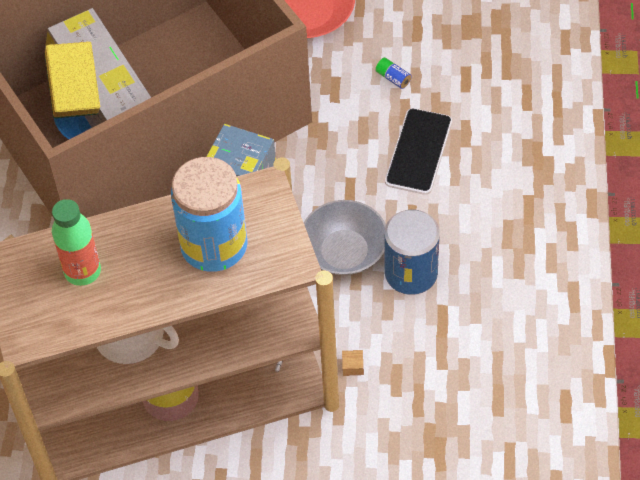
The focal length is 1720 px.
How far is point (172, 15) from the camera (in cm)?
266.0
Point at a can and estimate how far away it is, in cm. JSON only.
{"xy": [411, 251], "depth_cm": 229.4}
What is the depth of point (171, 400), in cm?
222.8
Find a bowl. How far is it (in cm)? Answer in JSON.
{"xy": [346, 236], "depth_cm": 243.6}
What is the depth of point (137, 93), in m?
2.445
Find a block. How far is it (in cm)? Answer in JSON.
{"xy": [352, 362], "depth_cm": 230.8}
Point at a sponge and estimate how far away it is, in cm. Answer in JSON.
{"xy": [72, 79], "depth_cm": 240.3}
